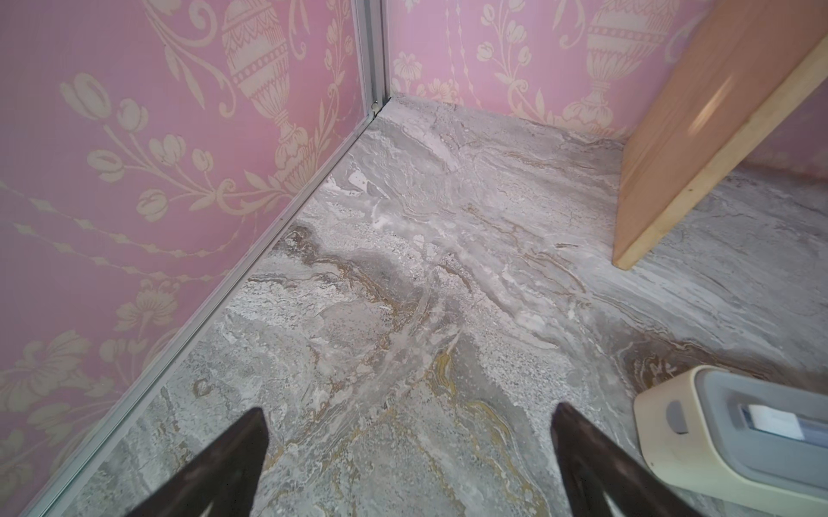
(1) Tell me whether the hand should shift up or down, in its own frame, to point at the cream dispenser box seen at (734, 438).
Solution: down
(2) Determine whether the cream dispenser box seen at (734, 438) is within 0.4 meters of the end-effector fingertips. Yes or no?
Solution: yes
